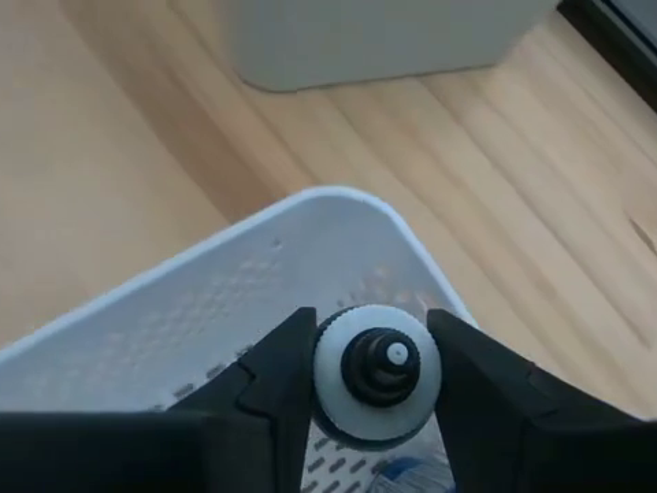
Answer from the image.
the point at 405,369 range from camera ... 84 mm
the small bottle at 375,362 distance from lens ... 84 mm
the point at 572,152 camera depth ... 269 mm
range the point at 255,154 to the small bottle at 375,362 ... 167 mm
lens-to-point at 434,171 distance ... 246 mm
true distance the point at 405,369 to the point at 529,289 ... 176 mm
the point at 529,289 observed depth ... 234 mm
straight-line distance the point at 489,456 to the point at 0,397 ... 114 mm
